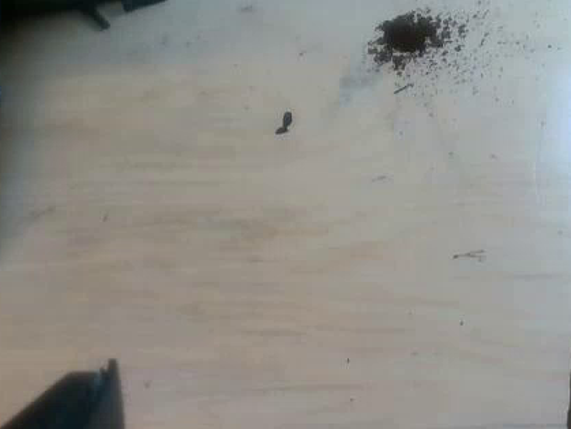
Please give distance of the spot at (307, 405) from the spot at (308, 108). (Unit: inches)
5.8 inches
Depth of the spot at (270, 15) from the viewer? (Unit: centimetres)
42.4 centimetres
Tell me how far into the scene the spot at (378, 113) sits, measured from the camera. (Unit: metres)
0.375 metres
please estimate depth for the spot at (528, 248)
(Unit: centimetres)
32.1 centimetres
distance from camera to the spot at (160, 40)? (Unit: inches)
16.6 inches
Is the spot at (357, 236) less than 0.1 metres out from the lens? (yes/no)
no
